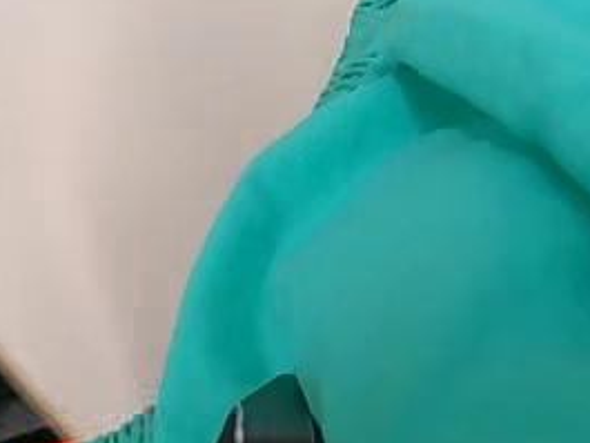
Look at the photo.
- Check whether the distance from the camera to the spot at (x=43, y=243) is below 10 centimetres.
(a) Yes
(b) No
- b
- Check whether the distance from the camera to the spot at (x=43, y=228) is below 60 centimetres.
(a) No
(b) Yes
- b
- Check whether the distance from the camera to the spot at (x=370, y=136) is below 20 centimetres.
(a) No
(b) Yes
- b
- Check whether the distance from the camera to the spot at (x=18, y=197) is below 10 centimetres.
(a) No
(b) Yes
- a
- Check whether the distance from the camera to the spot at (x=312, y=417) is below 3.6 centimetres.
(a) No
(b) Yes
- a
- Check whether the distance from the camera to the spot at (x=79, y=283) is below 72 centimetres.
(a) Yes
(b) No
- a
